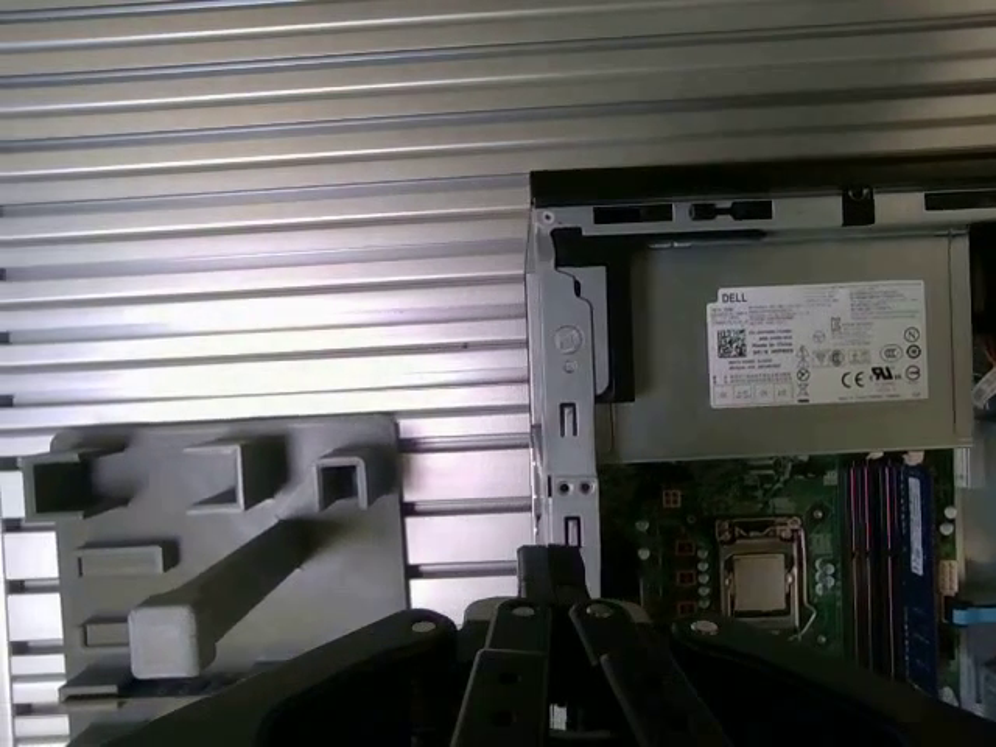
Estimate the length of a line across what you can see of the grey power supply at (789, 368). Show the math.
Actual size ≈ 7.7 cm
Endpoints: (784, 237), (793, 451)
Size in pixels = sqrt((793 - 784)^2 + (451 - 237)^2) = 214 px
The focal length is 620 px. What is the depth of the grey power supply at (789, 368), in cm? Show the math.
Depth = focal length * actual size / size in pixels = 620 * 7.7 / 214 = 22.3 cm
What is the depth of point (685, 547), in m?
0.361
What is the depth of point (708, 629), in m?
0.107
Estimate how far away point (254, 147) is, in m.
0.376
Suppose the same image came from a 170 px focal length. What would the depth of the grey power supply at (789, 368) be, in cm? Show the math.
Depth = focal length * actual size / size in pixels = 170 * 7.7 / 214 = 6.1 cm
